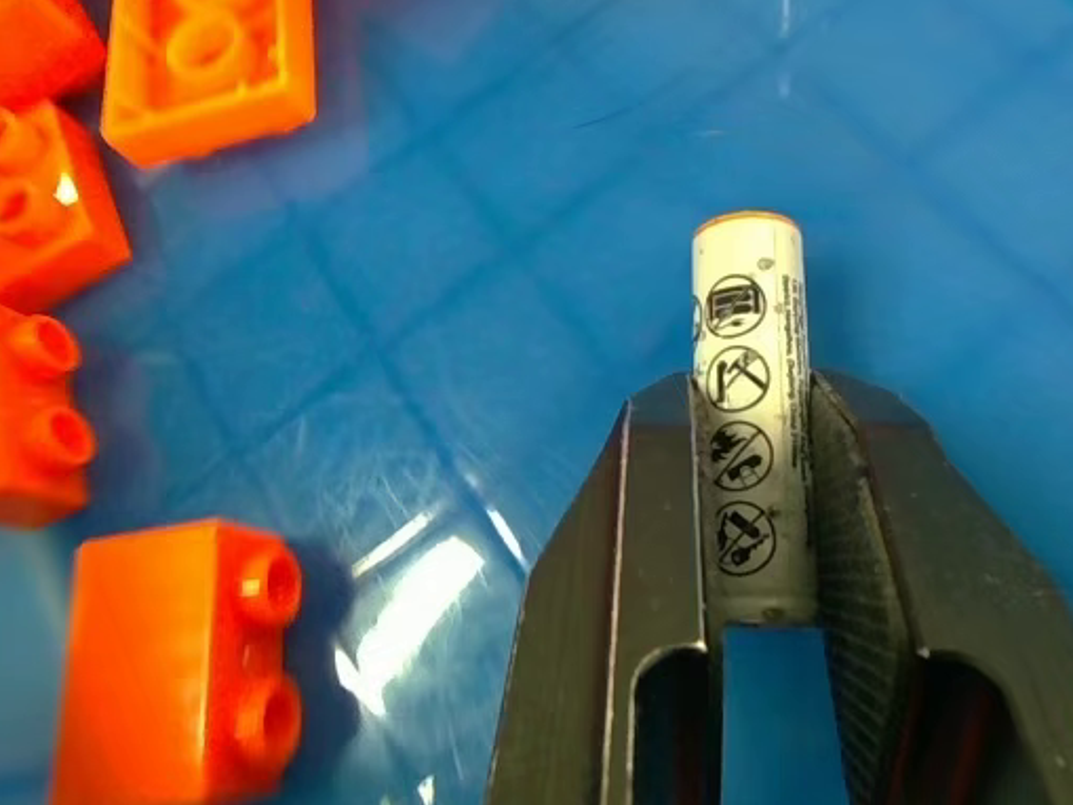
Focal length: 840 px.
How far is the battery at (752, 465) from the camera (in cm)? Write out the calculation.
Physical size ~ 4.8 cm
Edge pixels: (746, 213), (757, 624)
Size in the image = sqrt((757 - 746)**2 + (624 - 213)**2) = 411 px
Depth = focal length * physical size / size in the image = 840 * 4.8 / 411 = 9.8 cm
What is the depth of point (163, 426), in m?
0.12
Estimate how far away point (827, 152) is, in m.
0.12
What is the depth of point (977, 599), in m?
0.06
